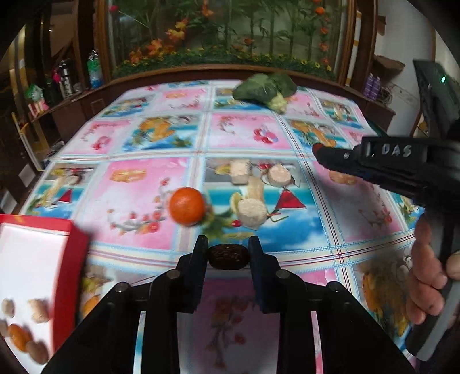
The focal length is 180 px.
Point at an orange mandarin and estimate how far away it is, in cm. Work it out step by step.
Location: (186, 206)
Endpoints: (179, 188), (194, 225)
Span in pixels = sqrt((194 - 179)^2 + (225 - 188)^2) = 40 px
True span: about 3.4 cm
Distance = focal length * true span / span in pixels = 180 * 3.4 / 40 = 15.3 cm
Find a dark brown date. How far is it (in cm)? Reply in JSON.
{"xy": [228, 257], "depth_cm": 10.9}
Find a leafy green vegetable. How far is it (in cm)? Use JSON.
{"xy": [265, 89], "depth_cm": 32.4}
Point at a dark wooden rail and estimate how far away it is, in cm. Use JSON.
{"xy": [201, 71], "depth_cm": 95.1}
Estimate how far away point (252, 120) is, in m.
0.31
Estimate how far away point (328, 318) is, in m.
0.05
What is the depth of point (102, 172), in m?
0.20
